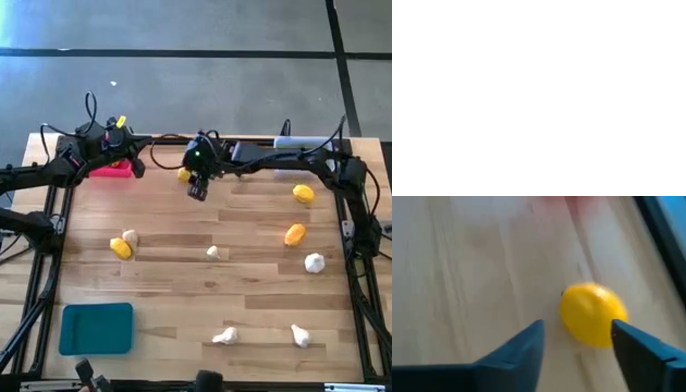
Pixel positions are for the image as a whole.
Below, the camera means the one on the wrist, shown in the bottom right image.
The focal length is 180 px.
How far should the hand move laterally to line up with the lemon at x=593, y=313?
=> Something like 1.4 cm to the right.
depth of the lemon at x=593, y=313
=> Close to 15.4 cm.
